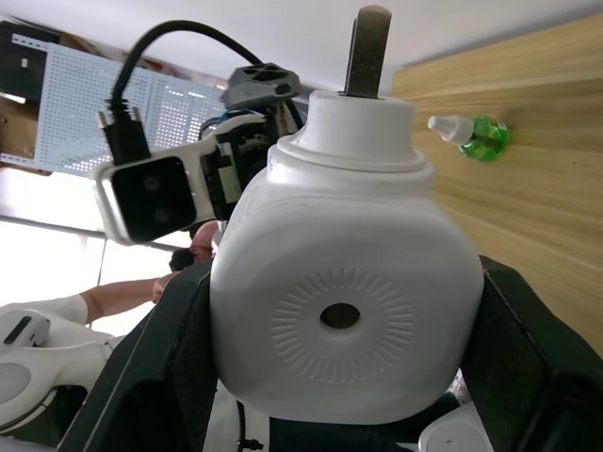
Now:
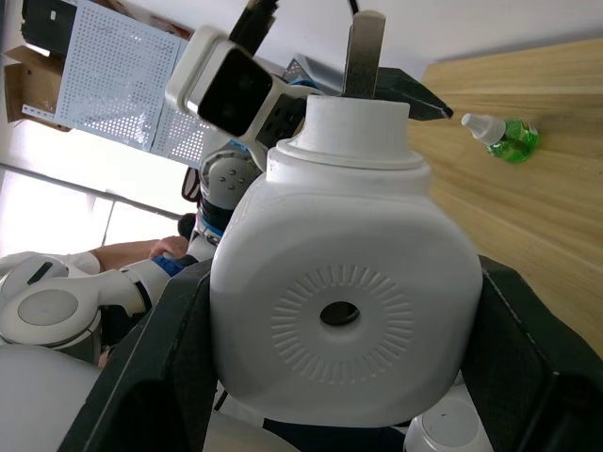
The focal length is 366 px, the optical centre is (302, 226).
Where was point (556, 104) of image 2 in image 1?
[521, 97]
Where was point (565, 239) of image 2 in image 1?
[548, 236]
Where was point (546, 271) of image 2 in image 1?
[533, 271]
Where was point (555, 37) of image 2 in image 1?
[512, 31]
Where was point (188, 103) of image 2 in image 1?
moved
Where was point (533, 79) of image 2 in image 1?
[496, 75]
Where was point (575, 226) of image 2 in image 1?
[555, 221]
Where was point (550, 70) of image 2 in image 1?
[511, 64]
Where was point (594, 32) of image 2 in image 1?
[548, 22]
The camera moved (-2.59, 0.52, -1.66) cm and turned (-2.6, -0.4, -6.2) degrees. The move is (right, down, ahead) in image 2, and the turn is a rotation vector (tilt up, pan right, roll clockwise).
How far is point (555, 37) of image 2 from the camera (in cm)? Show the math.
In image 1: (512, 31)
Lens distortion: too large to triangulate
Estimated depth ≈ 39.5 cm
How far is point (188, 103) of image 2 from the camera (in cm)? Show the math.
In image 1: it moved, so can't triangulate
Estimated depth ≈ 18.2 cm
